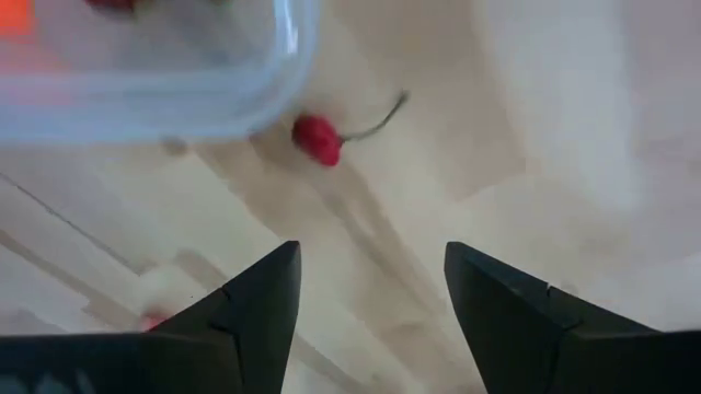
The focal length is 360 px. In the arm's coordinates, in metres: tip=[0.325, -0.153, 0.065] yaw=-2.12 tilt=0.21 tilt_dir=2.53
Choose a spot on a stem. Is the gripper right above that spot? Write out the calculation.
Stem: pixel (375, 128)
Where the gripper would land: (373, 156)
Error right in the image: about 0.001 m
Error up in the image: about 0.014 m
Image right, in the arm's axes = (cos(yaw), sin(yaw)) = (cos(-2.12), sin(-2.12)) = (-0.522, -0.853)
Image up, in the arm's axes = (-sin(yaw), cos(yaw)) = (0.853, -0.522)
Move = error right * image right + error up * image up = 0.001 * (-0.522, -0.853) + 0.014 * (0.853, -0.522) = (0.011, -0.008) m
Goal = tip + move = (0.325, -0.153) + (0.011, -0.008) = (0.336, -0.161) m
Distance to move = sqrt(0.011^2 + (-0.008)^2) = 0.014 m
Lined up (within 0.02 m)? 0.014 < 0.02, so yes
